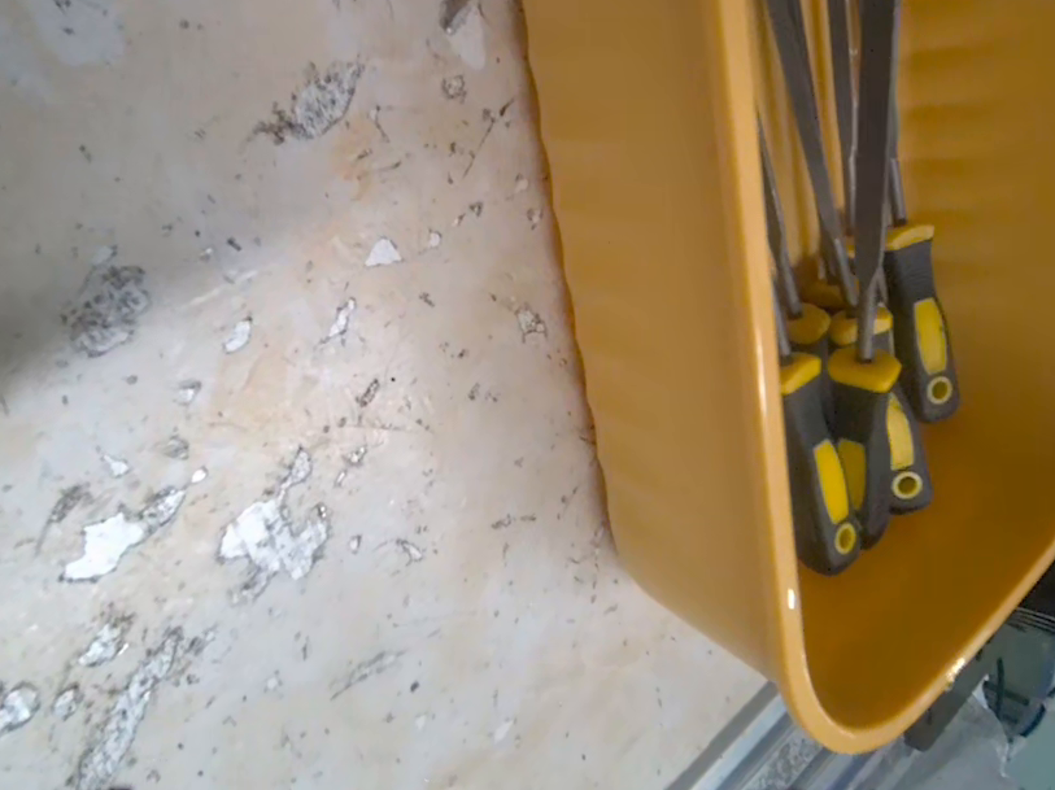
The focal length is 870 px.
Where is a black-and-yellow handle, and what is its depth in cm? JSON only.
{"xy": [820, 487], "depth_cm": 24.3}
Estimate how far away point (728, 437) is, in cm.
16.9
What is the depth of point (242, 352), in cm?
16.9
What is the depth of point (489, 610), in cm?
21.8
